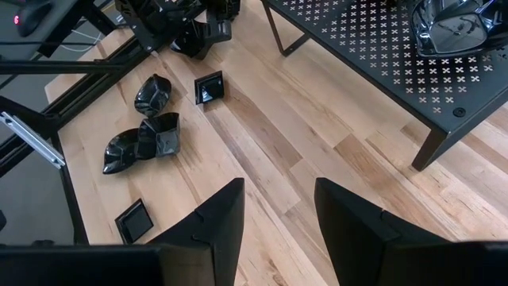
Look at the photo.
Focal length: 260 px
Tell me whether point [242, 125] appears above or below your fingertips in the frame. Above
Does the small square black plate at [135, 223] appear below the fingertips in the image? Yes
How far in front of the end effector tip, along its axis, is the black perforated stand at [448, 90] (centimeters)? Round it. Around 16cm
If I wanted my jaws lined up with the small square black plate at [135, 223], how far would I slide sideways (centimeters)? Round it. 23cm left
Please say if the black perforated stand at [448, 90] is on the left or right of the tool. Right
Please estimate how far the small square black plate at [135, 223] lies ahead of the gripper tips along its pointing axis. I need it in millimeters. Around 277mm
